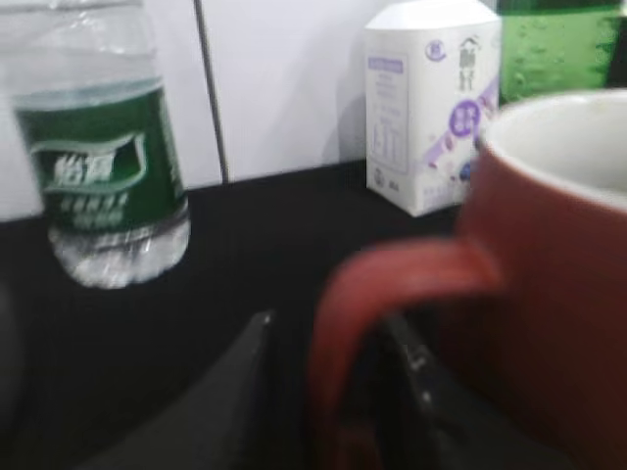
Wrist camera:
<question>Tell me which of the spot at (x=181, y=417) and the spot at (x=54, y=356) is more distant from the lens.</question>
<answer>The spot at (x=54, y=356)</answer>
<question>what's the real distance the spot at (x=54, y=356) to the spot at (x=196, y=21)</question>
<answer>7.1 inches</answer>
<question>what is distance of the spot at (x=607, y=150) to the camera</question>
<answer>4.5 inches</answer>
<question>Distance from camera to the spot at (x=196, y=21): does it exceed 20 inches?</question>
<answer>No</answer>
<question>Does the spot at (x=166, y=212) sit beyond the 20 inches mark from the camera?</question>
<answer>No</answer>
